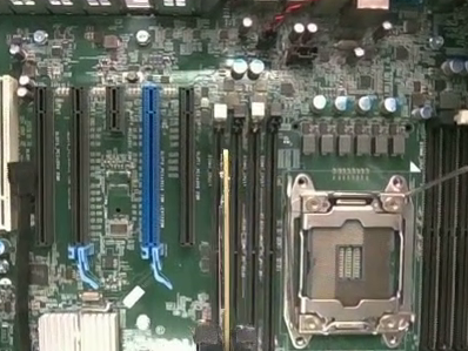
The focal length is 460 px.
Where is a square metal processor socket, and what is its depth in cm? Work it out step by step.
Position in the image: (347, 255)
Endpoints: (347, 333), (349, 192)
Span in the image = sqrt((349 - 347)^2 + (333 - 192)^2) = 141 px
Real span: about 8.3 cm
Distance from the camera = focal length * real span / span in the image = 460 * 8.3 / 141 = 27.1 cm
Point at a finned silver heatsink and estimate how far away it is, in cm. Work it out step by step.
Position in the image: (86, 348)
Endpoints: (39, 350), (119, 350)
Span in the image = 119 - 39 = 80 px
Real span: about 4.6 cm
Distance from the camera = focal length * real span / span in the image = 460 * 4.6 / 80 = 26.4 cm
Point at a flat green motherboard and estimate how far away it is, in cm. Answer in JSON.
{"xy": [122, 220], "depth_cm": 27.0}
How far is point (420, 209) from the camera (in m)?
0.273
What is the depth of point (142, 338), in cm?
27.3
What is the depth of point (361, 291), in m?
0.271
